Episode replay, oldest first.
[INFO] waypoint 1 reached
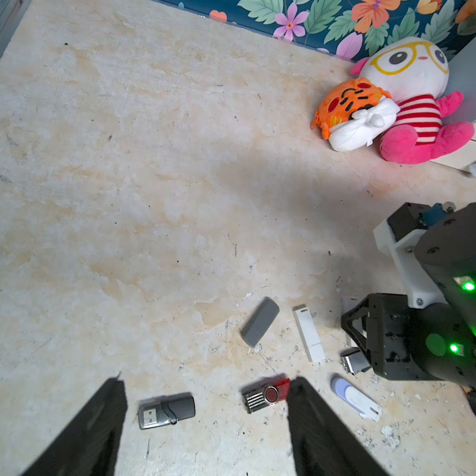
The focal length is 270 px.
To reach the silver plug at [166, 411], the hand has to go left.
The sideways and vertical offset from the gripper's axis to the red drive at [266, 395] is 6cm to the right and 17cm down.
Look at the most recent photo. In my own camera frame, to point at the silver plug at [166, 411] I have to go down.
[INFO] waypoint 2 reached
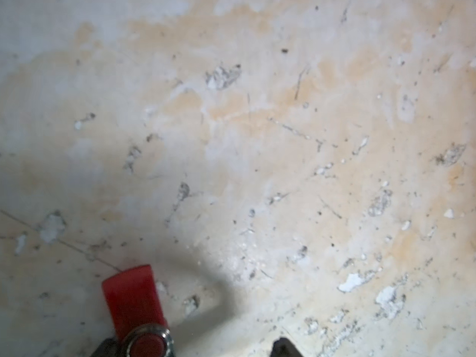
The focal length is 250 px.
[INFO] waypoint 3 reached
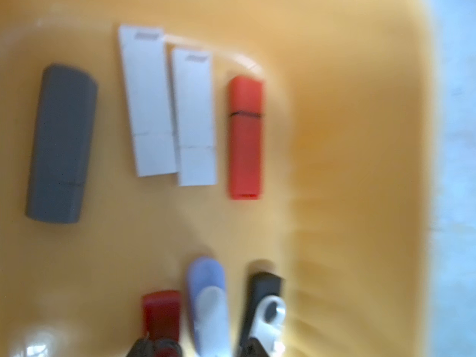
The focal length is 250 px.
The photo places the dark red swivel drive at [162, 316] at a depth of 11cm.
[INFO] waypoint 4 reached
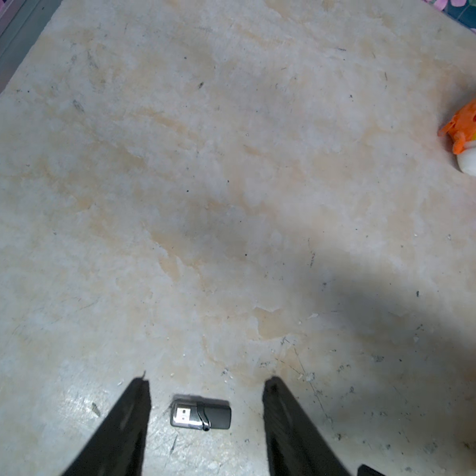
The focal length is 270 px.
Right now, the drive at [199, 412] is 17cm from the gripper tips.
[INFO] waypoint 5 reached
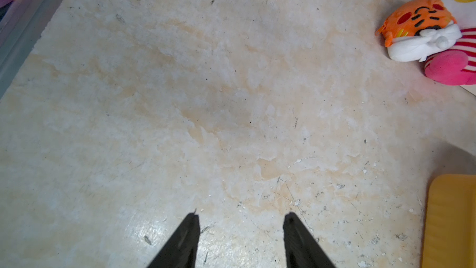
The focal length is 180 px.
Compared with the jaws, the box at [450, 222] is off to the right.
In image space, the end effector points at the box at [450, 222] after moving down.
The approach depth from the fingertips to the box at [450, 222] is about 11cm.
